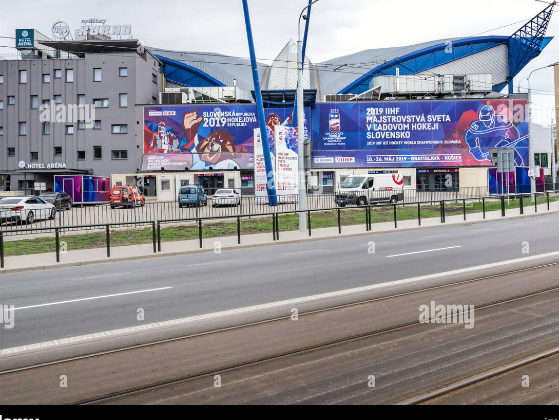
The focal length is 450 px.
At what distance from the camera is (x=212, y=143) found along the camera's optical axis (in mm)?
55113

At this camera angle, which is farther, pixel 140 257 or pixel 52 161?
pixel 52 161

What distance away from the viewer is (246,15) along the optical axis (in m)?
32.9

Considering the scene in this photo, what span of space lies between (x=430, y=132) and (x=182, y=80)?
4012 cm

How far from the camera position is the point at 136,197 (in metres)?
38.8

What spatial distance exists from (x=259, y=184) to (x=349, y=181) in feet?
22.6

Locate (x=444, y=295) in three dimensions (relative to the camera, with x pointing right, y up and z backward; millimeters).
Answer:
(2862, -1474, -7666)

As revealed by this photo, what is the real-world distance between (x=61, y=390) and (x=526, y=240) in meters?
14.0

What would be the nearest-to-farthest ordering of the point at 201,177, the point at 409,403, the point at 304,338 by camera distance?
the point at 409,403 → the point at 304,338 → the point at 201,177

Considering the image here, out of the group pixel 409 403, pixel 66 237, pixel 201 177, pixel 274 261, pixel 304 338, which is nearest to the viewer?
pixel 409 403

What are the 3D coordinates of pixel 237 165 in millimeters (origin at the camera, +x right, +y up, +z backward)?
(-5004, 5413, -54311)

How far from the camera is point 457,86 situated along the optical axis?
200ft

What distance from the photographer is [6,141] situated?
180 feet

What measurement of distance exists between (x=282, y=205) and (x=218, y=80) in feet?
157

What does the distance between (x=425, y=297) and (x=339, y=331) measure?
2.30m

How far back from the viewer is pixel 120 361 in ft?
17.4

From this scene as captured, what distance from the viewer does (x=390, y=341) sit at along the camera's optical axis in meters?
5.56

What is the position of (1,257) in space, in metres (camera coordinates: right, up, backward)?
(-7.93, -1.35, -13.10)

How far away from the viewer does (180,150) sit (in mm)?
55230

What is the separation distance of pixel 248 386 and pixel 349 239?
13350 millimetres

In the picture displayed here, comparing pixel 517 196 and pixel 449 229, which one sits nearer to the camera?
pixel 449 229

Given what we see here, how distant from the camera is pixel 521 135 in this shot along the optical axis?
184ft

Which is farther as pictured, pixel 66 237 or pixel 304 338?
pixel 66 237
